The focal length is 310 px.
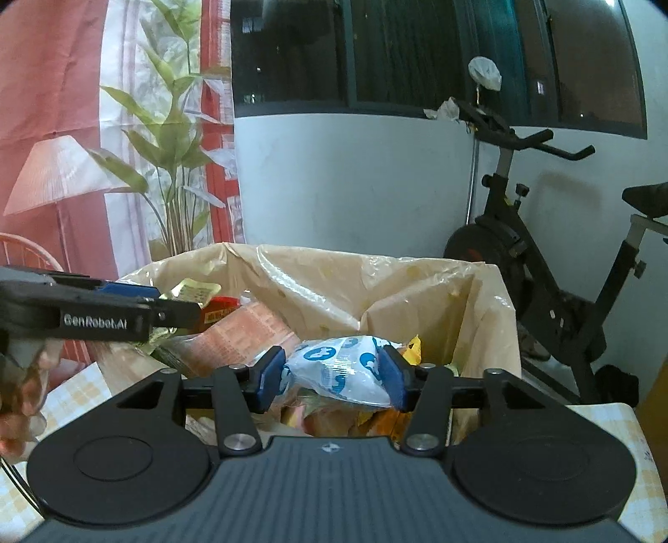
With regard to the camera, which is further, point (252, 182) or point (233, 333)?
point (252, 182)

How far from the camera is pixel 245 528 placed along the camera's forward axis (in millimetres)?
34

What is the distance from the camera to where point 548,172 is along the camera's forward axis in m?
1.006

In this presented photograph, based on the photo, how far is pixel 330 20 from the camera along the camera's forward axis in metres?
1.091

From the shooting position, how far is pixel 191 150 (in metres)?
0.638

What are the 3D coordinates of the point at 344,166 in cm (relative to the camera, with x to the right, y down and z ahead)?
(5.4, -43.2, 117.0)

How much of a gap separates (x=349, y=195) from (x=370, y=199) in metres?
0.100

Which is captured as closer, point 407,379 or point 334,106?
point 407,379

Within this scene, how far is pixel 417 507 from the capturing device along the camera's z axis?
3.9 cm

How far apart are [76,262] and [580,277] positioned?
60.83 inches

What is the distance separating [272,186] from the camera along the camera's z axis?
1082mm

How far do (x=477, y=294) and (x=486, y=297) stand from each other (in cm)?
1.8

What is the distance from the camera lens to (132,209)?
0.539 m

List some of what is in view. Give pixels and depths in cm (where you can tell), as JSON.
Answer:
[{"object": "box", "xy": [480, 301], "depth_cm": 18.7}, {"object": "checked tablecloth", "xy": [633, 440]}]

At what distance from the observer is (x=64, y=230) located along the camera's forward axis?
40.9cm

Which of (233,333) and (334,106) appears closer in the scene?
(233,333)

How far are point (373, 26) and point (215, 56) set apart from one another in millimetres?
991

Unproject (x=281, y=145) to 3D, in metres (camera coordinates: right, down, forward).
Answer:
(-0.178, -0.476, 1.053)
